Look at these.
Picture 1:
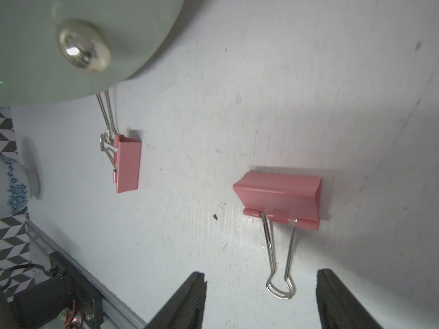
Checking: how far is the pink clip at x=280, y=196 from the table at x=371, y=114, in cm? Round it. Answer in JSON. {"result_cm": 6}
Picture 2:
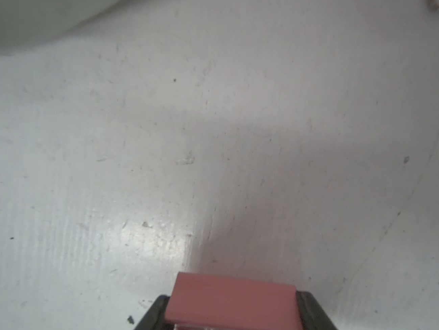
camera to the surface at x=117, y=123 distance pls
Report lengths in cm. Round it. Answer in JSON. {"result_cm": 10}
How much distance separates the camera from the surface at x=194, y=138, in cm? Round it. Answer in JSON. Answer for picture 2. {"result_cm": 10}
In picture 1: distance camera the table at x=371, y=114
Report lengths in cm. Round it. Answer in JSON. {"result_cm": 8}
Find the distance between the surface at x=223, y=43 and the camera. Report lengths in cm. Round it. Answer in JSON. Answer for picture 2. {"result_cm": 10}
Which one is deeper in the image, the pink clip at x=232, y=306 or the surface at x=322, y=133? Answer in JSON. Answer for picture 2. {"result": "surface at x=322, y=133"}
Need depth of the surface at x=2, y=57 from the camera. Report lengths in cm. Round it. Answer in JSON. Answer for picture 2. {"result_cm": 10}
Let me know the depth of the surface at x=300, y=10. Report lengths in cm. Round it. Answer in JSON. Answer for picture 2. {"result_cm": 9}
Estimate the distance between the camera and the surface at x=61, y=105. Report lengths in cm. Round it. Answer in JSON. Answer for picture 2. {"result_cm": 10}
